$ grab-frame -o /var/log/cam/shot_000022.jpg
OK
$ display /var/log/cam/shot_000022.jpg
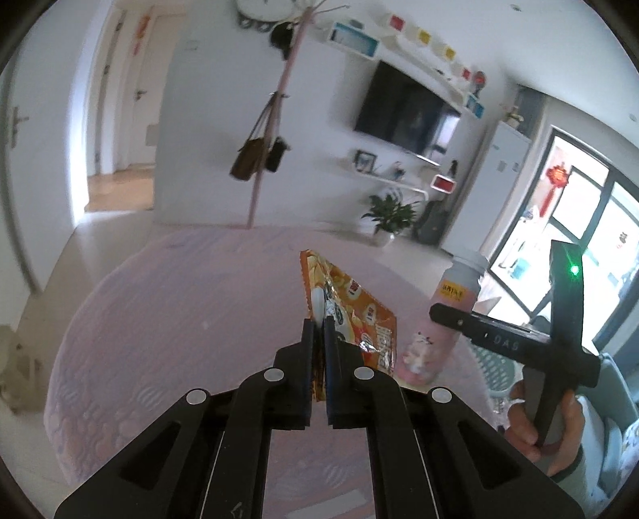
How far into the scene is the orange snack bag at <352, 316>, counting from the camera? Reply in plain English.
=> The depth is 15cm.
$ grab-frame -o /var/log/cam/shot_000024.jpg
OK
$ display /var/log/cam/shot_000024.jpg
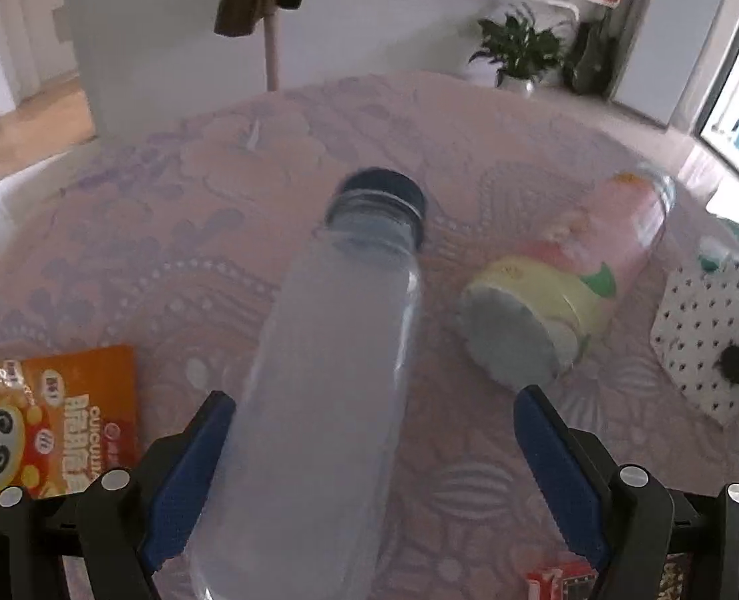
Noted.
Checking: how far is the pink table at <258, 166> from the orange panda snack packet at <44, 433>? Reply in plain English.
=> They're about 18cm apart.
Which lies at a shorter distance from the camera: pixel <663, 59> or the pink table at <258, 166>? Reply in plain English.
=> The pink table at <258, 166> is closer.
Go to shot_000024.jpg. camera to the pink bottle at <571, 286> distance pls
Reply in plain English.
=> Its depth is about 12cm.
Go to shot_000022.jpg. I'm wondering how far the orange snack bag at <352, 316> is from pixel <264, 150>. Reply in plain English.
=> Close to 137cm.
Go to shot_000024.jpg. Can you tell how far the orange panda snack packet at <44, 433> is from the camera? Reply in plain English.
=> Maybe 12cm.
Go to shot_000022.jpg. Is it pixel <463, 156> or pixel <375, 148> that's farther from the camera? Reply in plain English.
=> Pixel <463, 156>, I'd say.
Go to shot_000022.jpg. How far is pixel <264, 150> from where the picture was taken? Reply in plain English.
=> I'd estimate 131cm.
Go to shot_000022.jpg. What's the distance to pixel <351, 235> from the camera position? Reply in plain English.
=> 221cm, roughly.
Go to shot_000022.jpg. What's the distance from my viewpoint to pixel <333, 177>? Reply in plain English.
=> The depth is 187cm.
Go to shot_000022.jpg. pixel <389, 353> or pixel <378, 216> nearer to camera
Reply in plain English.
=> Pixel <389, 353>, by the look of it.
